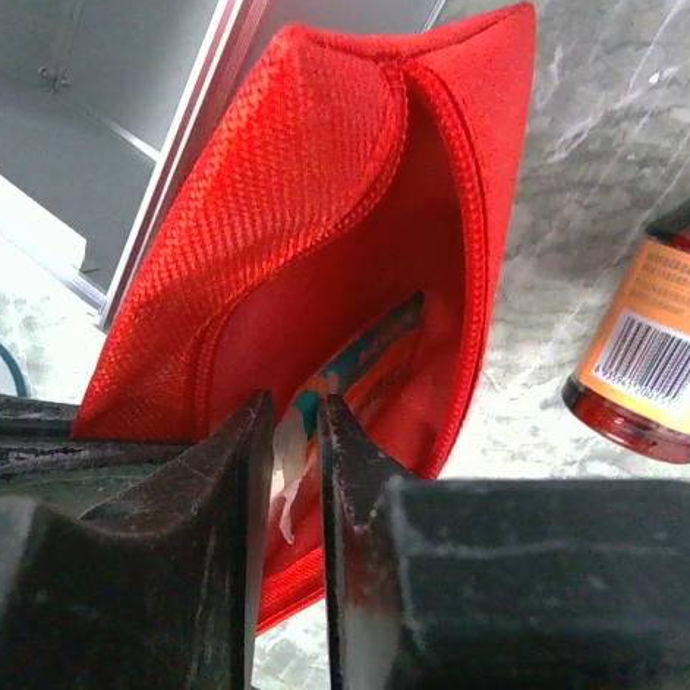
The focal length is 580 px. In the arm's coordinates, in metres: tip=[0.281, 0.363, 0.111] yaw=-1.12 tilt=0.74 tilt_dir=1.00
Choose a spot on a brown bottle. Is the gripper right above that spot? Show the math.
Brown bottle: pixel (686, 330)
Going straight down, the gripper lands at: (306, 399)
Offset right in the picture ≈ 0.089 m
Offset up in the picture ≈ 0.016 m
Picture right, in the arm's axes = (cos(yaw), sin(yaw)) = (cos(-1.12), sin(-1.12)) = (0.436, -0.900)
Picture up, in the arm's axes = (-sin(yaw), cos(yaw)) = (0.900, 0.436)
Move = offset right · picture right + offset up · picture up = 0.089 · (0.436, -0.900) + 0.016 · (0.900, 0.436) = (0.053, -0.073) m
Target = tip + move = (0.281, 0.363) + (0.053, -0.073) = (0.334, 0.290) m
Distance to move = √(0.053² + (-0.073)²) = 0.090 m
Lined up (within 0.02 m)? 0.090 ≥ 0.02, so no
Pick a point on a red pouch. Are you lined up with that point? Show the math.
Red pouch: pixel (347, 191)
Going straight down, the gripper lands at: (306, 399)
Offset right in the picture ≈ 0.028 m
Offset up in the picture ≈ 0.054 m
Picture right, in the arm's axes = (cos(yaw), sin(yaw)) = (cos(-1.12), sin(-1.12)) = (0.436, -0.900)
Picture up, in the arm's axes = (-sin(yaw), cos(yaw)) = (0.900, 0.436)
Move = offset right · picture right + offset up · picture up = 0.028 · (0.436, -0.900) + 0.054 · (0.900, 0.436) = (0.061, -0.002) m
Target = tip + move = (0.281, 0.363) + (0.061, -0.002) = (0.342, 0.361) m
Distance to move = √(0.061² + (-0.002)²) = 0.061 m
Lined up (within 0.02 m)? 0.061 ≥ 0.02, so no
